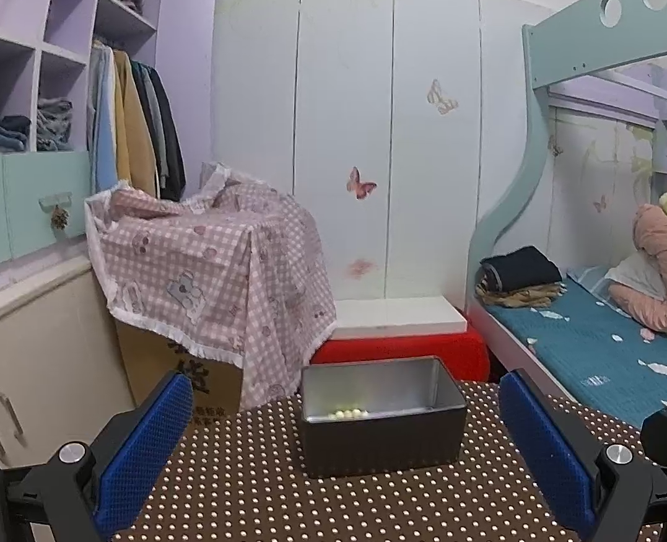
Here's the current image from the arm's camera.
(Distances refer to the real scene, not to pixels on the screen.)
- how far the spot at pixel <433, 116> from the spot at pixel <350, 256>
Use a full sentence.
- The Euclidean distance from the spot at pixel <433, 116> to the spot at pixel <350, 256> measures 71.3 cm.
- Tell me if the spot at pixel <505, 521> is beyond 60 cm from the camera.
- no
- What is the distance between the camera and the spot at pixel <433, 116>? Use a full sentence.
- The depth of the spot at pixel <433, 116> is 150.8 cm.
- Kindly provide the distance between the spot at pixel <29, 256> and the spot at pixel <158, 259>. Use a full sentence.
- The spot at pixel <29, 256> and the spot at pixel <158, 259> are 35.1 cm apart.
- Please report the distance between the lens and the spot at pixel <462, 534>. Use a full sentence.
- Along the camera's viewing axis, the spot at pixel <462, 534> is 23.6 cm out.
